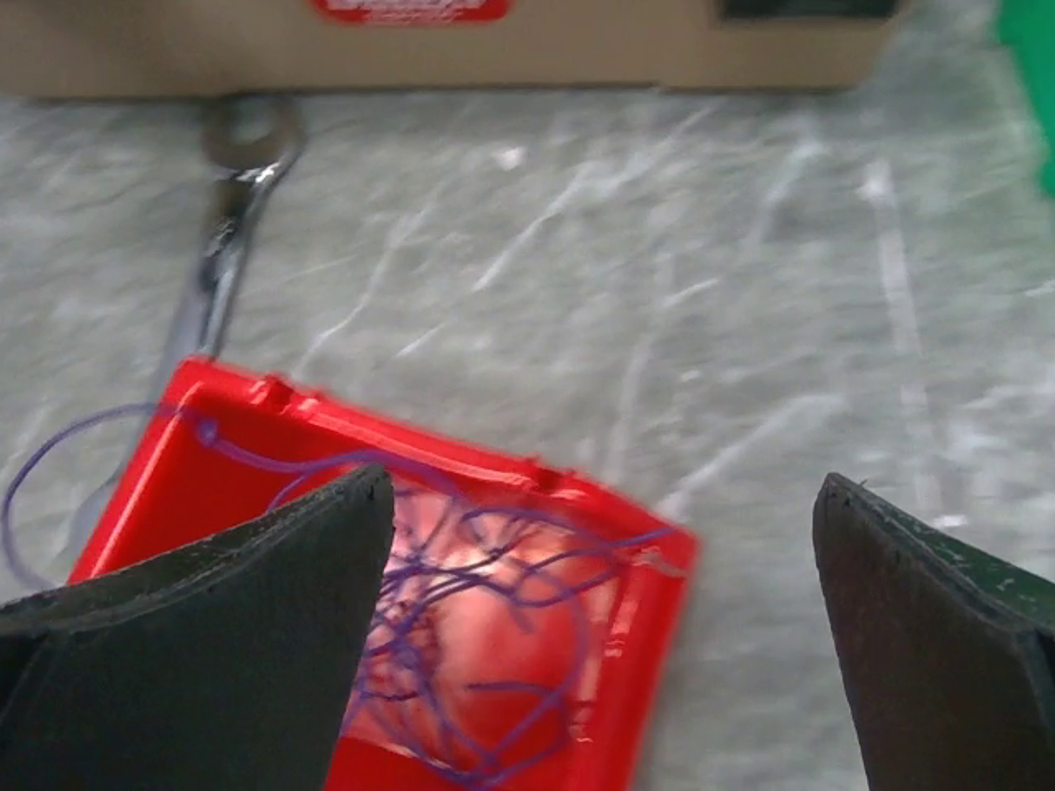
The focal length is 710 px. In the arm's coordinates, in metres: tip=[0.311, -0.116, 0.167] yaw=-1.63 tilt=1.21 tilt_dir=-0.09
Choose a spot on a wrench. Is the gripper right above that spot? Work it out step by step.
Wrench: at (253, 163)
Where the gripper would land: (584, 555)
Offset right in the picture ≈ -0.160 m
Offset up in the picture ≈ 0.173 m
Picture right, in the arm's axes = (cos(yaw), sin(yaw)) = (cos(-1.63), sin(-1.63)) = (-0.059, -0.998)
Picture up, in the arm's axes = (-sin(yaw), cos(yaw)) = (0.998, -0.059)
Move = offset right · picture right + offset up · picture up = -0.160 · (-0.059, -0.998) + 0.173 · (0.998, -0.059) = (0.182, 0.149) m
Goal = tip + move = (0.311, -0.116) + (0.182, 0.149) = (0.493, 0.033) m
Length of the move = √(0.182² + 0.149²) = 0.235 m
Lined up (within 0.02 m)? 0.235 ≥ 0.02, so no
